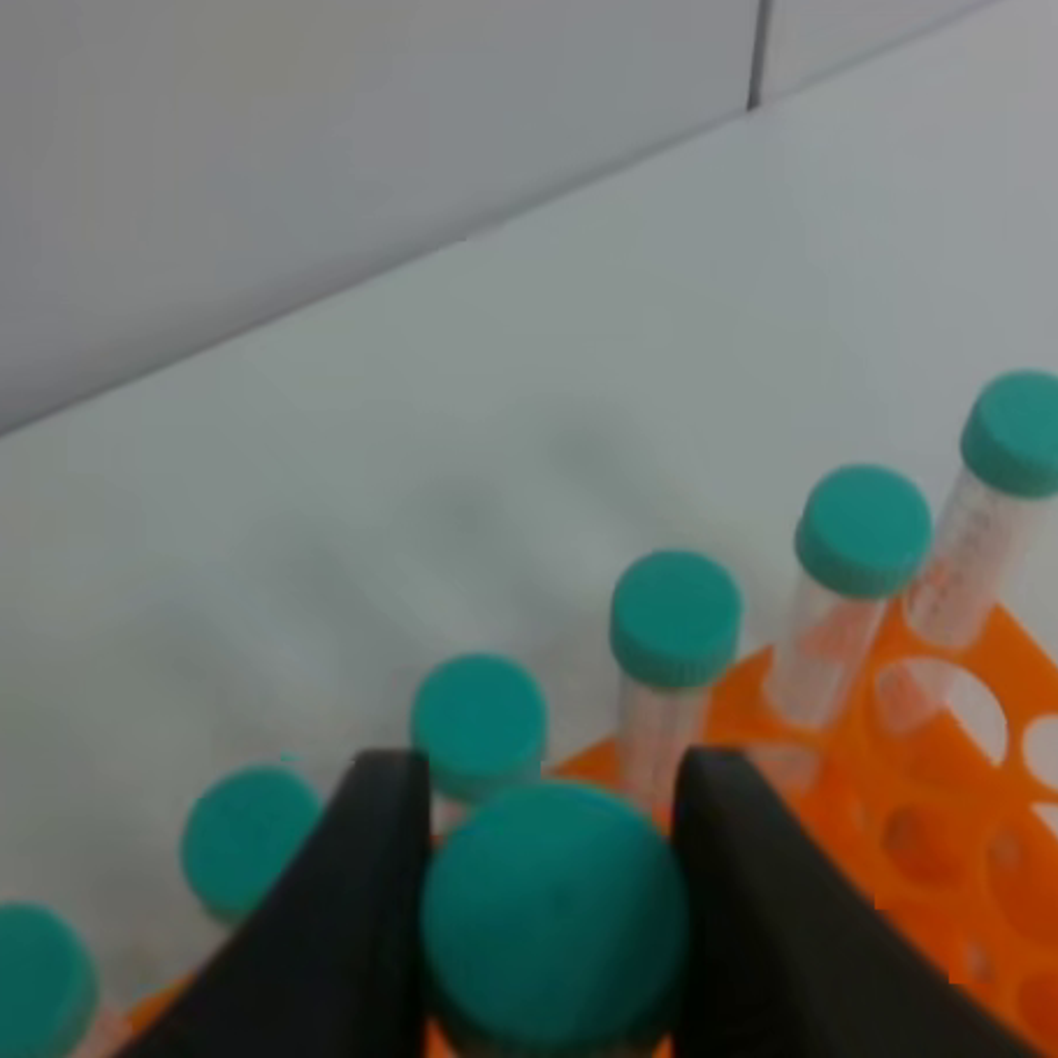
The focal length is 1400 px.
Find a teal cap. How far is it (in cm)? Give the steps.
Location: (553, 896)
Edge pixels: (423, 918), (687, 918)
Size in pixels = 687 - 423 = 264 px
Actual size ≈ 2.0 cm
Distance from the camera = focal length · actual size / size in pixels = 1400 · 2.0 / 264 = 10.6 cm
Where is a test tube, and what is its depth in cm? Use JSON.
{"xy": [861, 541], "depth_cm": 22.6}
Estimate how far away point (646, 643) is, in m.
0.216
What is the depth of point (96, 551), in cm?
36.7
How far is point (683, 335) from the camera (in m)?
0.410
